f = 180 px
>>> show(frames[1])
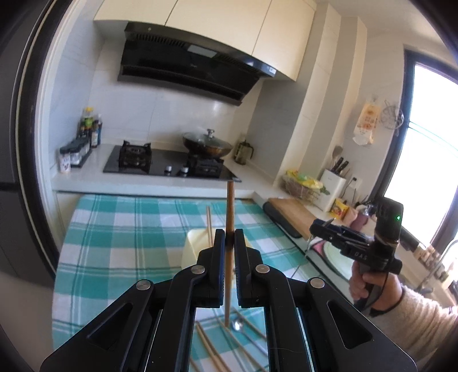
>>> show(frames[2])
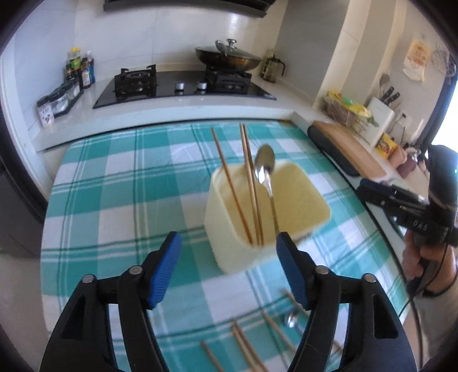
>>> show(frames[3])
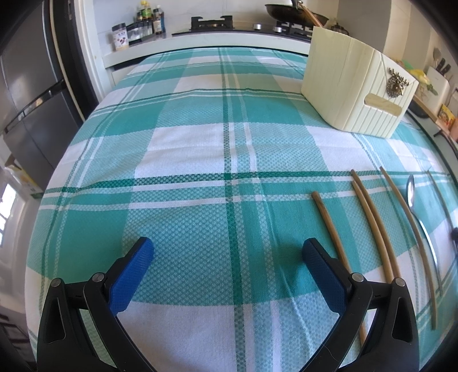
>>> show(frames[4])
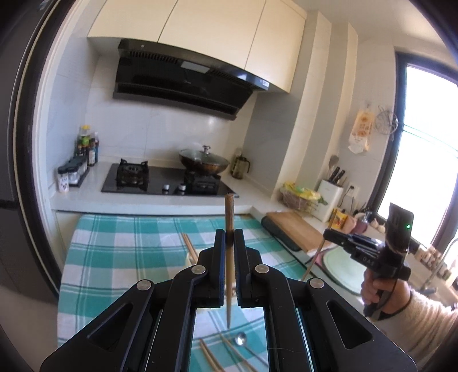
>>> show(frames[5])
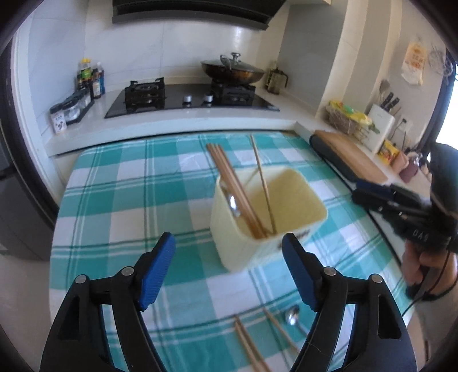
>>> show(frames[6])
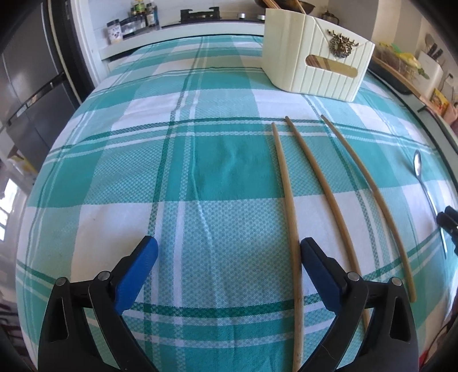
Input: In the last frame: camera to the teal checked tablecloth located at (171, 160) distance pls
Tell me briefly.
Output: The teal checked tablecloth located at (171, 160) sits about 0.150 metres away.
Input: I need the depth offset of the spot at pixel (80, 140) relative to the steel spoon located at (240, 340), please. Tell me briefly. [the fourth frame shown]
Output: I'd say 0.438 metres.
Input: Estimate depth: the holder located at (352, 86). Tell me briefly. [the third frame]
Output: 0.138 metres or so.
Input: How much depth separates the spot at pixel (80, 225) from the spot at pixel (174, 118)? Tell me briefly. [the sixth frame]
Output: Approximately 0.067 metres.
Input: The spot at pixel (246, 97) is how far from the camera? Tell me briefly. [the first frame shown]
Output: Around 1.287 metres.
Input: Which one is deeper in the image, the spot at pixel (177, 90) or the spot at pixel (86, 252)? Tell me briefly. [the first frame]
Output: The spot at pixel (177, 90), I'd say.
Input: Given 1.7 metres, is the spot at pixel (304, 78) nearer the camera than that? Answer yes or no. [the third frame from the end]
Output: Yes.
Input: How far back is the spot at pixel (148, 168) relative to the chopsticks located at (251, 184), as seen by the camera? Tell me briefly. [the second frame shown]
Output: The spot at pixel (148, 168) is farther by 0.122 metres.
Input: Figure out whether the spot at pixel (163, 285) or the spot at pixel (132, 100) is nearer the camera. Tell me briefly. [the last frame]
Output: The spot at pixel (163, 285), by the look of it.
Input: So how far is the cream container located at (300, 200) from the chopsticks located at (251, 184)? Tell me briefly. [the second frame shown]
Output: Estimated: 0.094 metres.
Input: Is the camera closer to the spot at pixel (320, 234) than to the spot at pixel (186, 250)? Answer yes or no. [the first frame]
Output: Yes.
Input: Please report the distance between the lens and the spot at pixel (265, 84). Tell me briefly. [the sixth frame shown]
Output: Around 0.230 metres.
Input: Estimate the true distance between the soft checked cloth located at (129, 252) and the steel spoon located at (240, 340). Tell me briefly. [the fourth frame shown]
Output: 0.431 metres or so.
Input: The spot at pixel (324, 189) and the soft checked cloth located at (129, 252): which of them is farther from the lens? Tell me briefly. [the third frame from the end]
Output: The spot at pixel (324, 189).
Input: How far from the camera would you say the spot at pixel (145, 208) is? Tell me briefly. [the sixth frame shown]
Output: Its depth is about 0.126 metres.
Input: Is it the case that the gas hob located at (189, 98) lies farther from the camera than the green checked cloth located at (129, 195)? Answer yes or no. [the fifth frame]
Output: Yes.
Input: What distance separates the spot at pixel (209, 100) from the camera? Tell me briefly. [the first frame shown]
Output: The depth is 1.178 metres.
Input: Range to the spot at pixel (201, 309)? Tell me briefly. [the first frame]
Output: Around 0.358 metres.
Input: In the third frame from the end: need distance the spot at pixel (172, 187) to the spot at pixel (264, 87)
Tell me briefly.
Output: Roughly 0.805 metres.
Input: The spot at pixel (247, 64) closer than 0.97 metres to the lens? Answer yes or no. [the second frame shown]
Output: Yes.
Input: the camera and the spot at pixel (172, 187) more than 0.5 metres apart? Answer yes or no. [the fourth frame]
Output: Yes.
